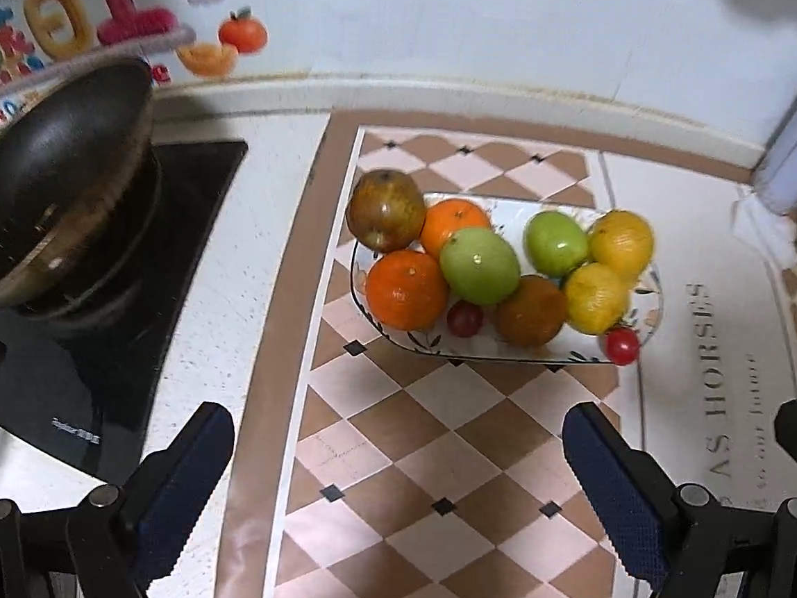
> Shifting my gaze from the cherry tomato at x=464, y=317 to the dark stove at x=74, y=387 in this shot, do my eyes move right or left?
Left.
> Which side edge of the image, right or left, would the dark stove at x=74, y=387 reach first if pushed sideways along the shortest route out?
Left.
